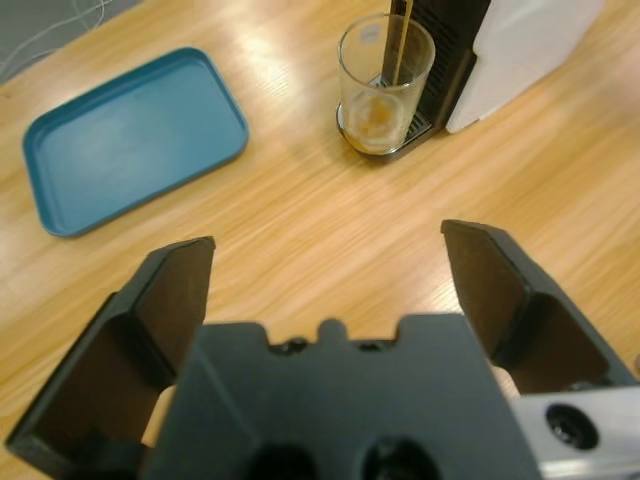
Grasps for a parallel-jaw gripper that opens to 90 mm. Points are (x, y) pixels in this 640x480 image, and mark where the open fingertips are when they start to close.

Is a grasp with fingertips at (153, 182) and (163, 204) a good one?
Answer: Yes

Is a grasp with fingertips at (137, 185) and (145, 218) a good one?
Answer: Yes

